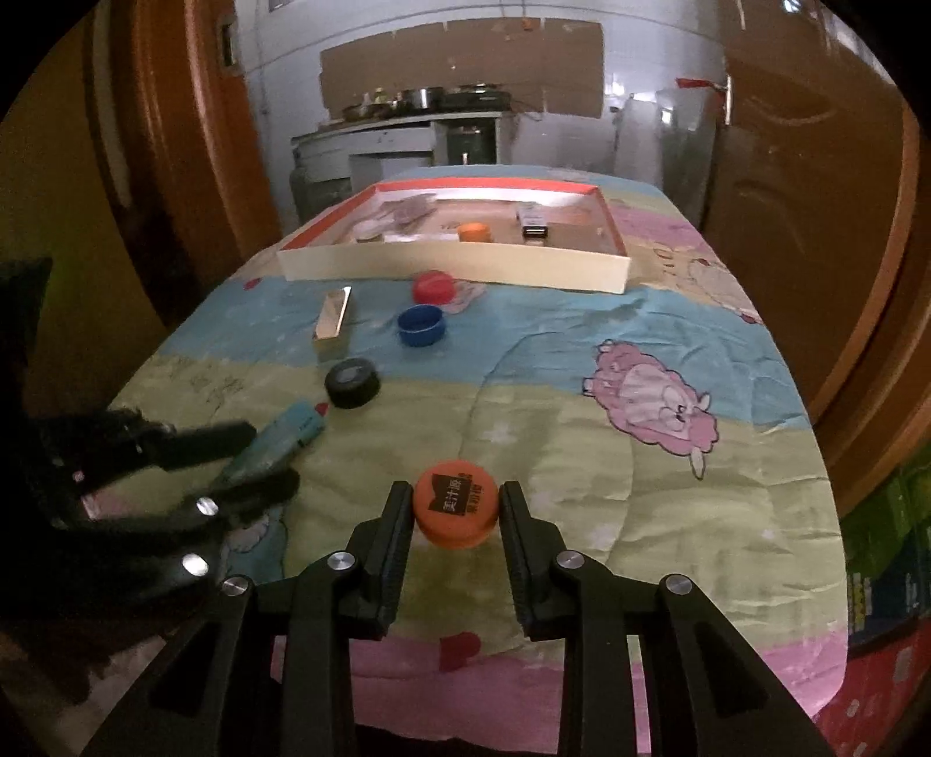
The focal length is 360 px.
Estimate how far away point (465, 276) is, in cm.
26.6
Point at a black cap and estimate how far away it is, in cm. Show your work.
Pixel: (350, 382)
Endpoints: (327, 393), (376, 373)
Apparent size = √((376 - 327)² + (393 - 373)²) = 53 px
Real size ≈ 2.9 cm
Depth = focal length · real size / apparent size = 360 · 2.9 / 53 = 19.7 cm
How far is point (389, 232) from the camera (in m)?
0.352
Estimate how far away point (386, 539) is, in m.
0.089
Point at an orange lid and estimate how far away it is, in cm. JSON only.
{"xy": [454, 498], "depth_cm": 11.7}
